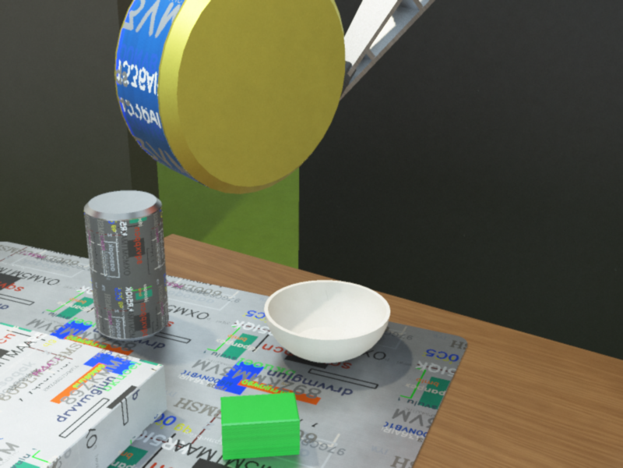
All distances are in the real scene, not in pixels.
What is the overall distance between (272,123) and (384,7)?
79mm

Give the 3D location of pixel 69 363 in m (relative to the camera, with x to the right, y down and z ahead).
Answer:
(-0.182, 0.097, 0.584)

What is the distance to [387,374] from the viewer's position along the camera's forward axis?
64.9cm

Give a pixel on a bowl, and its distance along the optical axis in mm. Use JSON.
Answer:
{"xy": [326, 319], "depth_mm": 718}

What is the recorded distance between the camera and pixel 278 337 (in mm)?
648

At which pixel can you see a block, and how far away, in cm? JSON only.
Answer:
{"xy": [259, 426], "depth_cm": 53.8}

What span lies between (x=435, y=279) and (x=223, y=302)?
429 mm

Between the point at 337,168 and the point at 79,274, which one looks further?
the point at 337,168

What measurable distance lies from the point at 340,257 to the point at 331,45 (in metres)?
0.901

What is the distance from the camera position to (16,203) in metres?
2.716

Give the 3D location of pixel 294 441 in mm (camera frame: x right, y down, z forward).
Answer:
(-12, 146, 546)

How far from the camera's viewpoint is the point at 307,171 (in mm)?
1163

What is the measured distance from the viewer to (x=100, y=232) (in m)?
0.653

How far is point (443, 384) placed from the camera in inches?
25.06

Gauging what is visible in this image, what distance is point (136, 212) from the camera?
0.652m

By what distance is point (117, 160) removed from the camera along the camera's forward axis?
2.372m

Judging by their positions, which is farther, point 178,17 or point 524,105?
point 524,105

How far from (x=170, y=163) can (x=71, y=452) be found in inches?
11.66

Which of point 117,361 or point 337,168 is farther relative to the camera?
point 337,168

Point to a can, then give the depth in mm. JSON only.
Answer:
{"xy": [230, 85], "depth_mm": 261}
